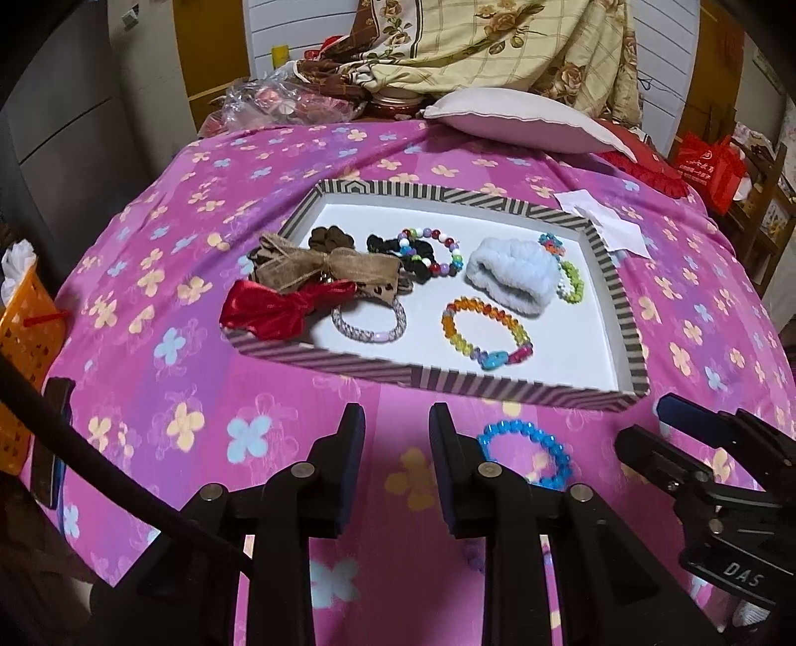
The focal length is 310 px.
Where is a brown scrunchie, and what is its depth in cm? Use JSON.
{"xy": [331, 239], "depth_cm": 27.4}
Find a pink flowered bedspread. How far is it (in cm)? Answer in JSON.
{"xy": [209, 209], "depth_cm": 37.2}
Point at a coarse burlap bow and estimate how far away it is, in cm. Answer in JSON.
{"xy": [324, 266], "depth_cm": 23.6}
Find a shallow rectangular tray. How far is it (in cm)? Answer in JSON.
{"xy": [498, 388], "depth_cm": 18.9}
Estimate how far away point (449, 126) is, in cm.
51.9
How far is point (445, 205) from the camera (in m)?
0.327
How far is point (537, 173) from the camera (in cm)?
43.8
